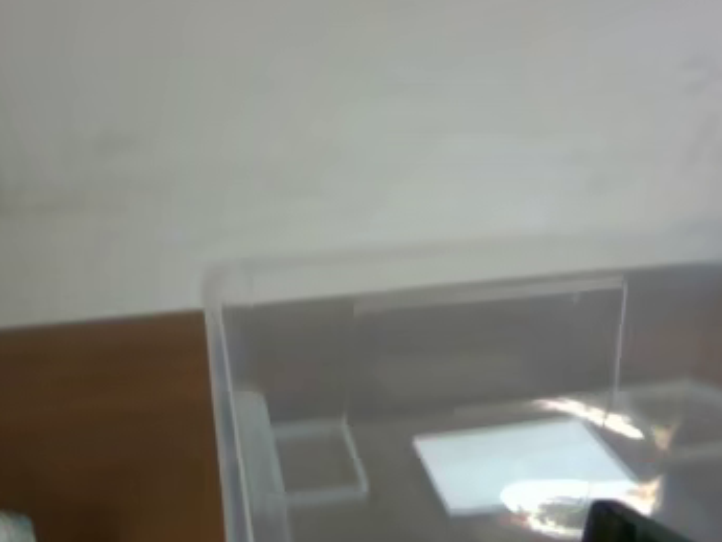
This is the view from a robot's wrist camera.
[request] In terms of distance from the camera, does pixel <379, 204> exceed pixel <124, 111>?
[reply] yes
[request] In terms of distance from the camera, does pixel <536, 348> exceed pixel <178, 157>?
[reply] no
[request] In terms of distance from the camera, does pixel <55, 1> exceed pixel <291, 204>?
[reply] no
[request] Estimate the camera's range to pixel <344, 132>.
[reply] approx. 61.8 centimetres
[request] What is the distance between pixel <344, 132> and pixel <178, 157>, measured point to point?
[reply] approx. 14.9 centimetres
